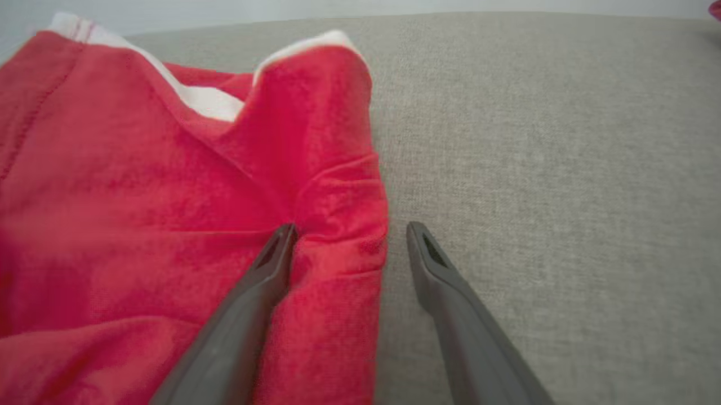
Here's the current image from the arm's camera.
Operator: Give the depth of the surface at (121, 16) relative to the camera. Answer in m.
Robot: Somewhere near 0.48 m.
